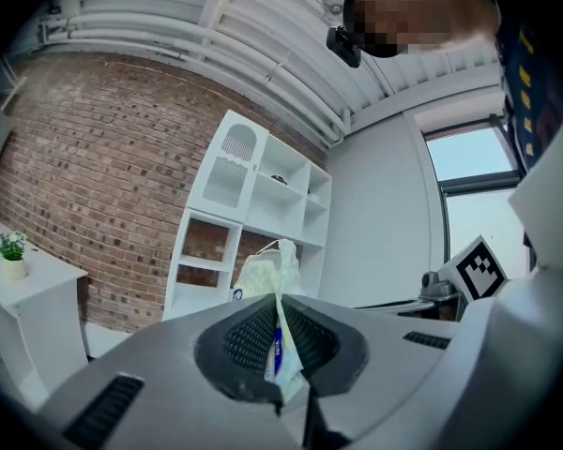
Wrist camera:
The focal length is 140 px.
Could you tell me how far apart the spot at (x=213, y=260) and the spot at (x=255, y=189) really are (metres)?
0.60
Am I right that the spot at (x=213, y=260) is closer to the camera than the spot at (x=286, y=112), or not? Reply YES or NO.
YES
Could you estimate how far the spot at (x=255, y=189) is from the camera (metres)?
1.04
What's the depth to the spot at (x=374, y=111) (metres)?
1.22
Along the viewing direction, how far away is the spot at (x=328, y=188) (metres)?
1.23
